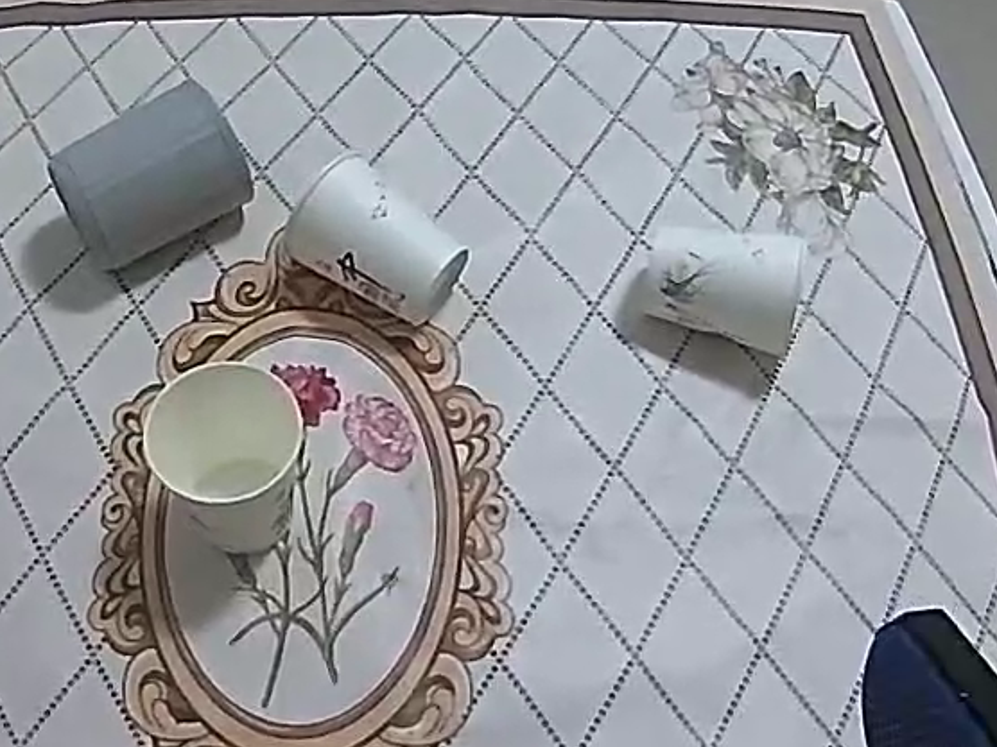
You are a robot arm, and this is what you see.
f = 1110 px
Using pixel coordinates with the origin at the top-left corner, does the grey cup at 158,172 have a larger x value than the white paper cup at 357,228? no
If a push sent the grey cup at 158,172 sliding away from the white paper cup at 357,228, which direction would it head from the camera's viewpoint, right or left? left
